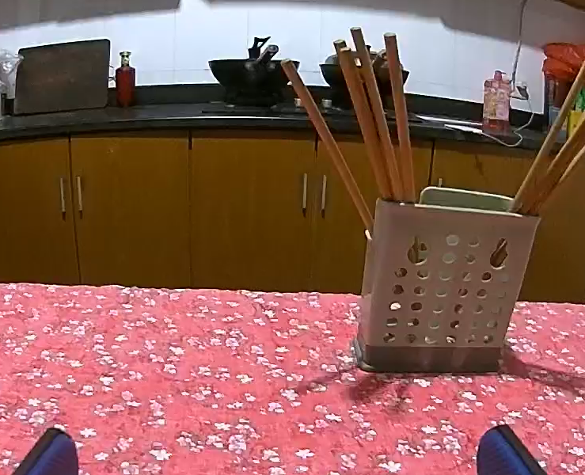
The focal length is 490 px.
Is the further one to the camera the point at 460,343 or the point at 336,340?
the point at 336,340

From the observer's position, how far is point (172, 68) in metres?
1.91

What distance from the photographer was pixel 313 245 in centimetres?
158.3

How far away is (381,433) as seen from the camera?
1.036 feet

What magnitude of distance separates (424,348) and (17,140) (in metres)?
1.46

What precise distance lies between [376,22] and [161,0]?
908mm

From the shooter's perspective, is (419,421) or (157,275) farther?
(157,275)

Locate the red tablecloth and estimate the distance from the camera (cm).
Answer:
[201,384], 36.3 cm

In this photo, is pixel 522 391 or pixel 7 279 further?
pixel 7 279

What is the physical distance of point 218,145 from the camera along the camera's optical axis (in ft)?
4.77

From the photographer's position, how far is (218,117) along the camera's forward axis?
1.44 meters

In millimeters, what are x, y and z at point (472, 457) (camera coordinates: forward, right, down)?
(289, 124, 146)

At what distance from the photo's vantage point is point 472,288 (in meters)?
0.37

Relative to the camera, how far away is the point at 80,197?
4.755 feet

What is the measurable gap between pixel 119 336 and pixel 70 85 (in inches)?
69.01

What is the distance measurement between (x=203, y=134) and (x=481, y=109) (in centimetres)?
132.0

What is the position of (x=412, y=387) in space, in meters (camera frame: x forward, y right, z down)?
(0.373, 0.099, 0.120)

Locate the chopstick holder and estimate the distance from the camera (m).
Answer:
(443, 288), 0.377 m

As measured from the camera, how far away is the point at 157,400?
1.101 ft
